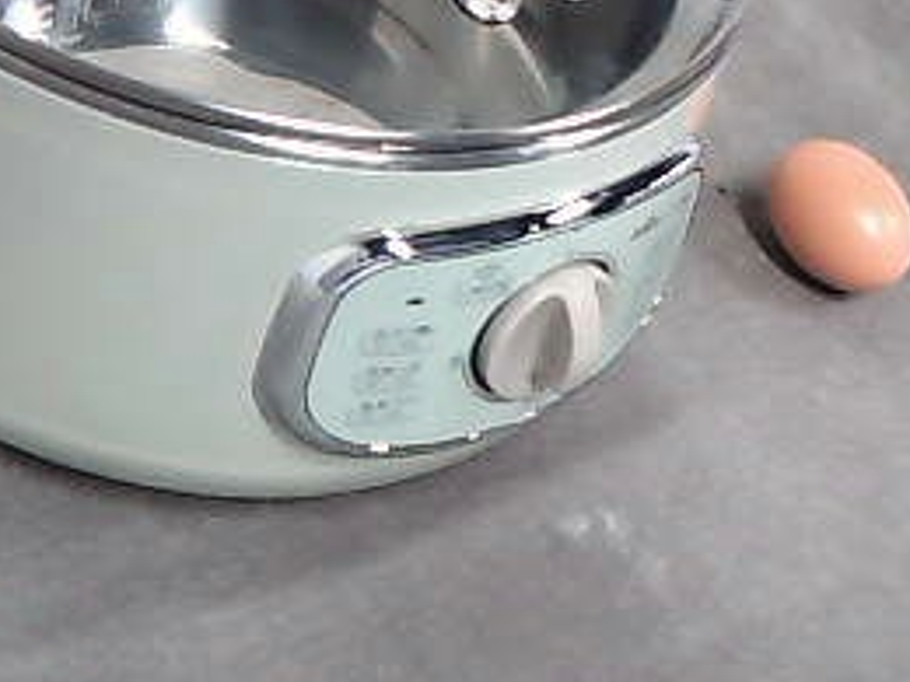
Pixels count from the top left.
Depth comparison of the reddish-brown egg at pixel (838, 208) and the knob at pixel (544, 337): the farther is the reddish-brown egg.
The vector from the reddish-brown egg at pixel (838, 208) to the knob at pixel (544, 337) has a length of 7.9 inches.
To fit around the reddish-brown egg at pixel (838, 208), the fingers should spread 2.3 inches.
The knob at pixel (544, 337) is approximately 1.3 inches in width.
